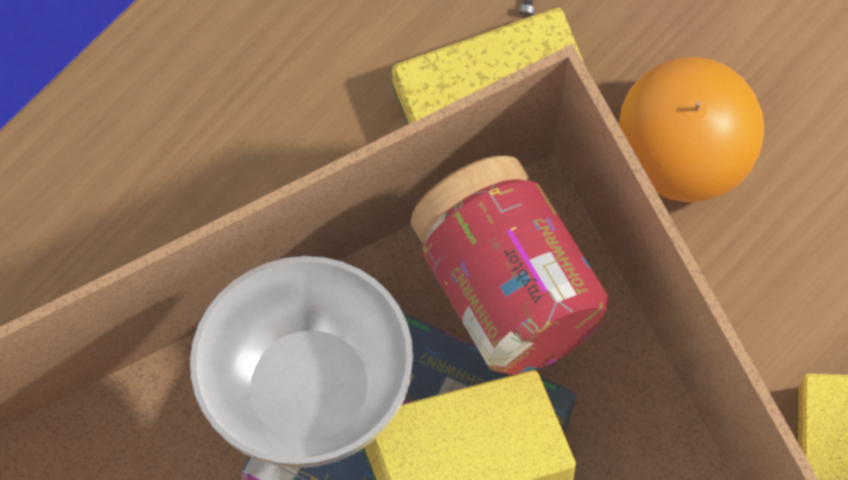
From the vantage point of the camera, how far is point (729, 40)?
1.85 m

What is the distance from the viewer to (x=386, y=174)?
5.589ft

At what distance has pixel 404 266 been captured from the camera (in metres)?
1.81

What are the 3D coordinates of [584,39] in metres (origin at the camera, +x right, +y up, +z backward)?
(0.091, 0.113, -1.853)

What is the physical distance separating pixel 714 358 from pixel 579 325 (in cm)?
7.2

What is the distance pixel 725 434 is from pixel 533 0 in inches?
11.00

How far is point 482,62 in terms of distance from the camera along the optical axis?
1.82 metres

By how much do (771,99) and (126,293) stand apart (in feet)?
1.32

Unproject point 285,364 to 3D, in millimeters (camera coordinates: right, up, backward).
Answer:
(-71, -64, -1688)

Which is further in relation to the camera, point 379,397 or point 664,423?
point 664,423

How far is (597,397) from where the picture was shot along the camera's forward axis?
1.79m

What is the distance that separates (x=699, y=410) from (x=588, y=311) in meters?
0.15

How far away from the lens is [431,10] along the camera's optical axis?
1.86m

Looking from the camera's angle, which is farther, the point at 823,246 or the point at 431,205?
the point at 823,246

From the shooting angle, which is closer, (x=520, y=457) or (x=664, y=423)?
(x=520, y=457)

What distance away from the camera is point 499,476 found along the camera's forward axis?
1653 millimetres

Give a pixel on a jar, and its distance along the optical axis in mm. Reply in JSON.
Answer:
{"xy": [508, 265], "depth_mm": 1655}

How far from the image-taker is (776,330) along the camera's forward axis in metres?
1.81
